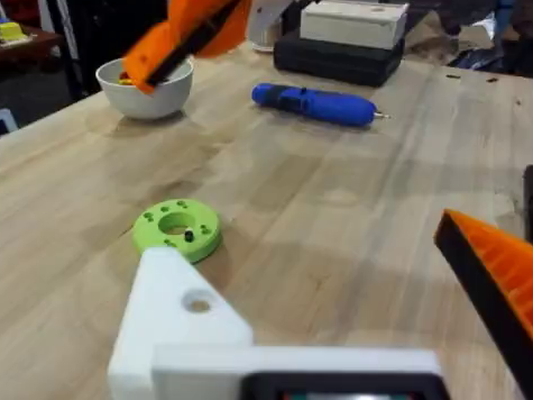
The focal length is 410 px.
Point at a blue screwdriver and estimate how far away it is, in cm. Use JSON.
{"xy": [314, 103], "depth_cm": 64.0}
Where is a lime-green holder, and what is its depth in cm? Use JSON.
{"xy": [176, 227], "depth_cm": 43.9}
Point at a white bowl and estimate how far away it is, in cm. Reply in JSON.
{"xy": [150, 105], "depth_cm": 61.3}
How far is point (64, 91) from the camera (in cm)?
310.5
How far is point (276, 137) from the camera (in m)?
0.614
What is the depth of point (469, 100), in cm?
73.0
